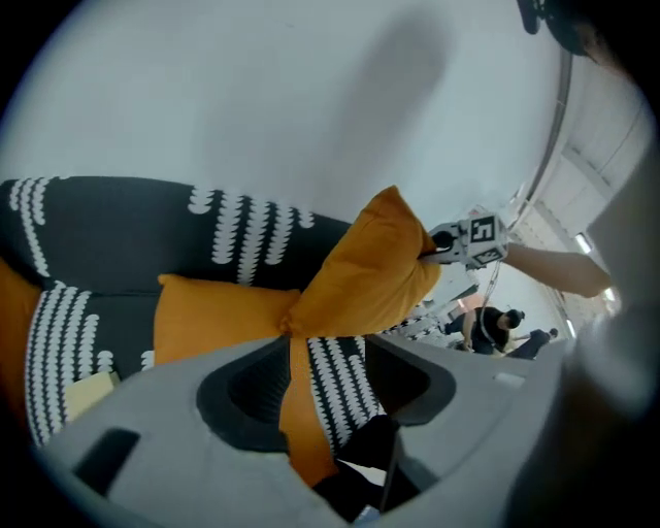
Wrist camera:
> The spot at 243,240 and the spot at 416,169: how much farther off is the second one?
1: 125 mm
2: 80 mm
1
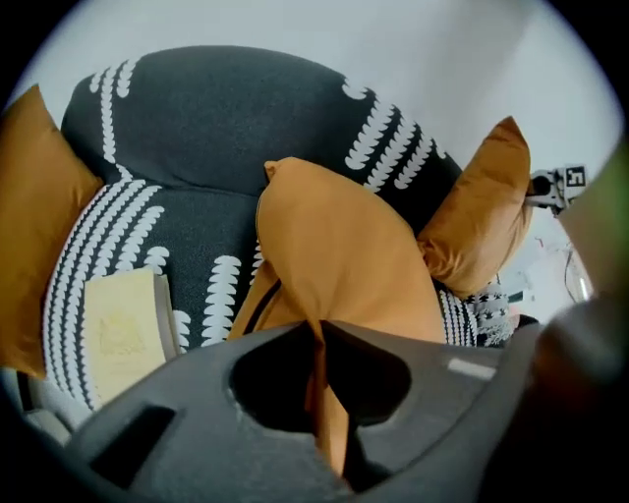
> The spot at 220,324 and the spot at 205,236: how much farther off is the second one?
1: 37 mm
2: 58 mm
2
